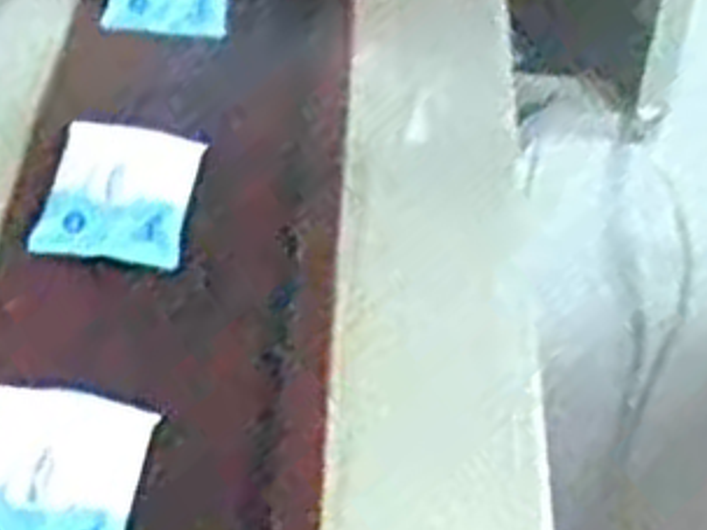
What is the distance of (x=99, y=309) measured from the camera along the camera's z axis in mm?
1007

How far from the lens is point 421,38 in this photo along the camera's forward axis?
1.551 m

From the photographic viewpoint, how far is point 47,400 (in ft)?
2.931

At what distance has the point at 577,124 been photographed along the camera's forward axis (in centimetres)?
158.7

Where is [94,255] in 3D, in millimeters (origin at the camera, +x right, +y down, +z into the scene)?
(-157, -6, 1029)

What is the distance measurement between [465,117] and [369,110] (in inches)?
3.54

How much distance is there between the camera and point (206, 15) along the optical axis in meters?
1.346

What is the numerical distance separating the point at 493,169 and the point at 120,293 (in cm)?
65.3

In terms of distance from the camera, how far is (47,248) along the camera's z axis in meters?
1.039

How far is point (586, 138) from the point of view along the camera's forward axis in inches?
63.37

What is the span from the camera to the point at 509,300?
169.6 centimetres

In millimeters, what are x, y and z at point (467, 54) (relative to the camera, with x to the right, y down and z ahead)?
(101, -187, 1547)

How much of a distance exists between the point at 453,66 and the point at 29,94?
17.81 inches

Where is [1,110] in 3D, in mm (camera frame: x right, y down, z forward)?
(-253, -111, 1218)

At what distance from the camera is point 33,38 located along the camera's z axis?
133.0cm

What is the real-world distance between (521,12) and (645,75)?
0.396ft

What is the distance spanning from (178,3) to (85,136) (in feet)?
0.824
